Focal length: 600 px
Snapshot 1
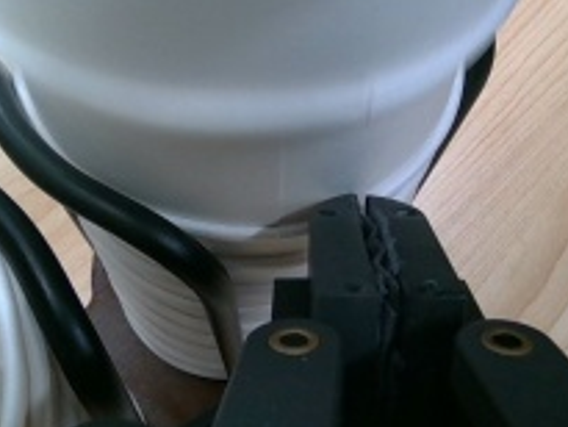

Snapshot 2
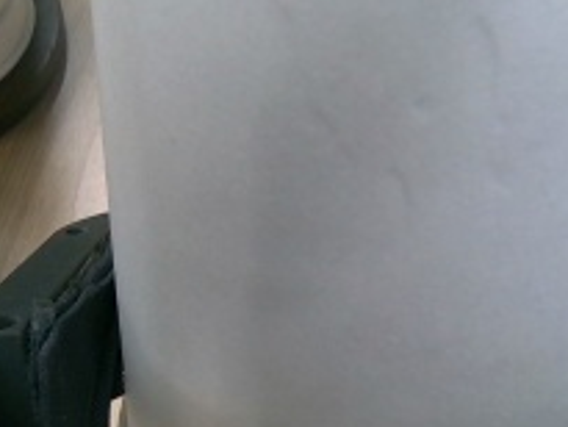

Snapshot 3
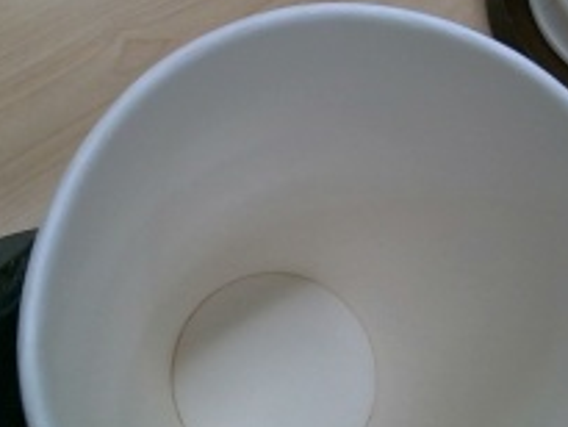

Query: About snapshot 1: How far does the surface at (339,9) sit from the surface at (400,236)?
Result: 3.5 centimetres
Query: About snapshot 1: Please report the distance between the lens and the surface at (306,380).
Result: 6.6 centimetres
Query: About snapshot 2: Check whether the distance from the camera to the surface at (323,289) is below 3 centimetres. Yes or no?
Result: no
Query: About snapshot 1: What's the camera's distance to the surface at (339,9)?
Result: 7.9 centimetres
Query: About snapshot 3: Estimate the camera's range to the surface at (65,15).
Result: 20.5 centimetres
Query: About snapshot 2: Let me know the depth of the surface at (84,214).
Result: 20.3 centimetres
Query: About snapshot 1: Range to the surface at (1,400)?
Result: 7.7 centimetres
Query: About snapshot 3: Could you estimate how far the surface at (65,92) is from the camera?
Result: 19.6 centimetres
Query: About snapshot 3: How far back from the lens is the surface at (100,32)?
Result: 20.5 centimetres
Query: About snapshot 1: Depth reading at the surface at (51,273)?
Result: 9.2 centimetres
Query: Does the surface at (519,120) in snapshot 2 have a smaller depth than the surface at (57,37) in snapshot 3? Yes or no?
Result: yes
